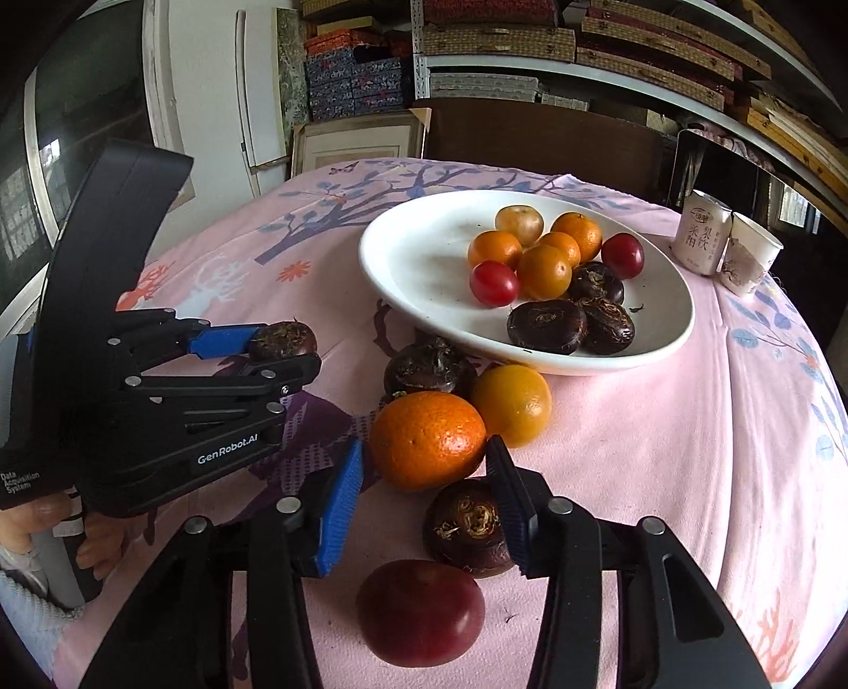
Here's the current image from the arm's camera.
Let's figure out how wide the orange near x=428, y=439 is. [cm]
~4.3 centimeters

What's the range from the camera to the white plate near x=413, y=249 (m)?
~0.259 meters

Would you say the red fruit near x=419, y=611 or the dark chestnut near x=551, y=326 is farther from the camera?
the dark chestnut

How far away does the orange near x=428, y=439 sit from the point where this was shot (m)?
~0.109 meters

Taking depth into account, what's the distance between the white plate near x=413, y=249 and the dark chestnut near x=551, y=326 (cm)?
~14.7 centimeters

